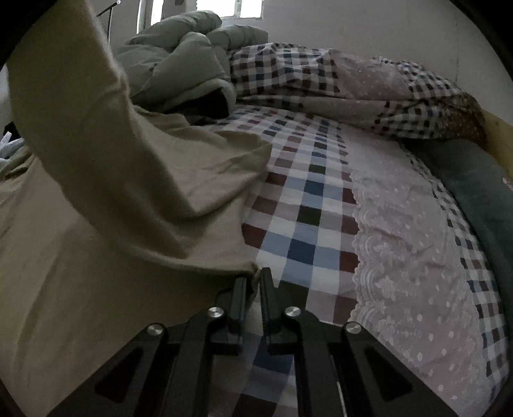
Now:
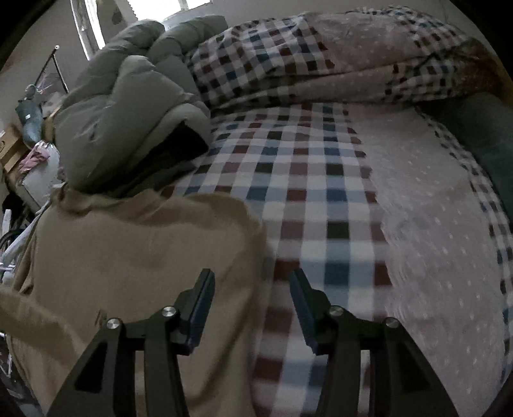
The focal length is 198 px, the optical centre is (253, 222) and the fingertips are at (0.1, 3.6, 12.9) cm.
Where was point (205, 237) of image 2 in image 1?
[219, 153]
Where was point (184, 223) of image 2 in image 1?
[202, 142]
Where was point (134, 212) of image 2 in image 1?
[165, 125]
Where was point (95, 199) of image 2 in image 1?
[135, 107]
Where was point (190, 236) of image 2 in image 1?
[206, 149]
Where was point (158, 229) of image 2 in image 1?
[180, 139]
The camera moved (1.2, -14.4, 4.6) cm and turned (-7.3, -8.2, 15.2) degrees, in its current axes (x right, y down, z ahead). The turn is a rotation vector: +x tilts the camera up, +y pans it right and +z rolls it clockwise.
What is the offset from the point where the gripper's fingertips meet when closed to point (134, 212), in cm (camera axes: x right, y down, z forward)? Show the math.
Match in image 1: (165, 125)
Lens distortion: too large to triangulate
Depth ≈ 22.8 cm
Right of the camera ≈ -15.8 cm
Down from the camera ≈ -1.2 cm
Offset = (right, down, depth) − fingertips = (-15.8, -1.2, 22.8) − (0.1, 3.6, 12.9) = (-15.9, -4.8, 9.9) cm
If I closed now, would that point be between the fingertips? no
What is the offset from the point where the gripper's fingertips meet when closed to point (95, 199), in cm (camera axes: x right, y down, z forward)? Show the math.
Match in image 1: (135, 107)
Lens distortion: too large to triangulate
Depth ≈ 22.1 cm
Right of the camera ≈ -23.3 cm
Down from the camera ≈ -3.4 cm
Offset = (right, down, depth) − fingertips = (-23.3, -3.4, 22.1) − (0.1, 3.6, 12.9) = (-23.4, -7.0, 9.2) cm
If I closed now, would that point be between the fingertips? no
